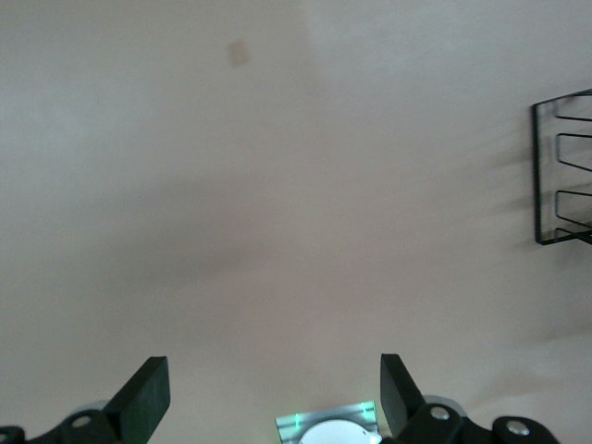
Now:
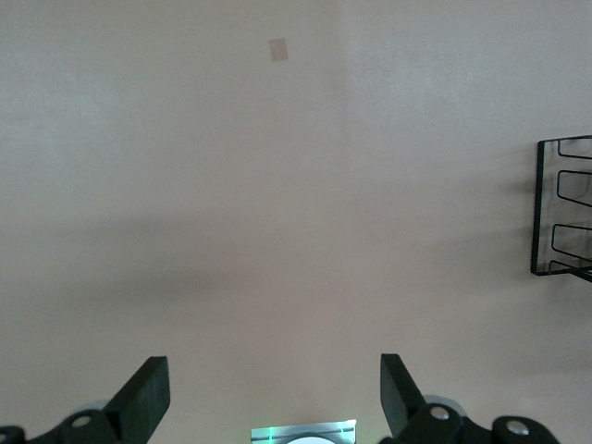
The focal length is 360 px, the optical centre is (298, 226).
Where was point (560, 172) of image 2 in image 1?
[557, 135]
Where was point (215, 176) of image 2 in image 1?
[199, 191]
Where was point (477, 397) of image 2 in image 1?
[492, 366]
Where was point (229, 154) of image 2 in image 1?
[208, 167]
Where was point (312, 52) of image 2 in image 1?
[273, 49]
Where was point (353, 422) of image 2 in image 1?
[372, 403]
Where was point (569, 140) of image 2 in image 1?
[566, 98]
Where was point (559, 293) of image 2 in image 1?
[568, 258]
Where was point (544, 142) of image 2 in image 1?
[538, 105]
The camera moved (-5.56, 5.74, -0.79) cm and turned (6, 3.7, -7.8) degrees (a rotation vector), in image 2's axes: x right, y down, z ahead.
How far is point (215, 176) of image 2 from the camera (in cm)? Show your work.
Same point in image 1: (199, 191)
Lens distortion: small
Corrected for the turn = (199, 191) rotated by (-6, -3.7, 7.8) degrees = (178, 214)
Shift in y = 214 - 176 = 38 px
Pixels from centre = 214 - 226 = -12 px
Depth = (focal length * move down - pixels from centre * move ahead) / shift = (360 * 5.74 - (-12) * (-0.79)) / 38 = (2066.4 - 9.48) / 38 = 2056.92 / 38 = 54.1 cm
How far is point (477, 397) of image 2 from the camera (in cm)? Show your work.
Same point in image 1: (492, 366)
Lens distortion: small
Corrected for the turn = (492, 366) rotated by (-6, -3.7, 7.8) degrees = (449, 431)
Shift in y = 431 - 397 = 34 px
Pixels from centre = 431 - 226 = 205 px
Depth = (focal length * move down - pixels from centre * move ahead) / shift = (360 * 5.74 - 205 * (-0.79)) / 34 = (2066.4 - (-161.95)) / 34 = 2228.35 / 34 = 65.5 cm
